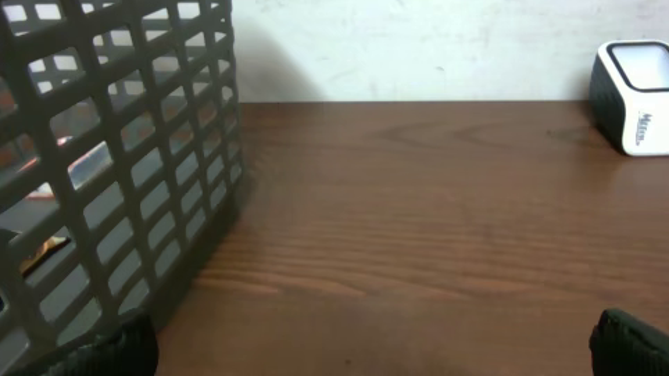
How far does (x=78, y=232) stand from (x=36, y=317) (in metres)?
0.04

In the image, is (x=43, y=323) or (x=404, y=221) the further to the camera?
(x=404, y=221)

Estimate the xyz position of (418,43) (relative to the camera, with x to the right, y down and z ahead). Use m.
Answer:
(0.108, -0.184, 0.564)

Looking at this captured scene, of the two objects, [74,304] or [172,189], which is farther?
[172,189]

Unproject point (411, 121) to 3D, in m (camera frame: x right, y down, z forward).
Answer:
(0.095, -0.082, 0.546)

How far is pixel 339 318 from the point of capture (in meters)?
0.31

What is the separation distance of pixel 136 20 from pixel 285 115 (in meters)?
0.36

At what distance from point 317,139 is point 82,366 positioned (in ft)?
1.50

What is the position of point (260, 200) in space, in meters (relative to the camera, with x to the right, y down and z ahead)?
(-0.069, 0.011, 0.431)

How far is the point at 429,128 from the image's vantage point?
52.8cm

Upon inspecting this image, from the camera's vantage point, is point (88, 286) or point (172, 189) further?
point (172, 189)

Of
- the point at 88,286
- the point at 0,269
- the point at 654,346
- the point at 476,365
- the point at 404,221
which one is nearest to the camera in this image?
the point at 654,346

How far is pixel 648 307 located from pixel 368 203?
229mm

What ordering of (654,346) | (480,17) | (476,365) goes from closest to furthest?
(654,346) → (476,365) → (480,17)

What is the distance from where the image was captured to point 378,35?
567 millimetres

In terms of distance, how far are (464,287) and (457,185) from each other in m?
0.13

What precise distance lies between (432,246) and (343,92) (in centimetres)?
32.2

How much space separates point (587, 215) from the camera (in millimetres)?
370

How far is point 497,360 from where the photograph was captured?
0.27 meters

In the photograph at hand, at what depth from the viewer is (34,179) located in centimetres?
18.7

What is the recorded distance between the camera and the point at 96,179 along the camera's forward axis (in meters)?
0.22

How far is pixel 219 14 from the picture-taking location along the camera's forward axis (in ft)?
1.03

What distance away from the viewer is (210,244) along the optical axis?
37.0 cm
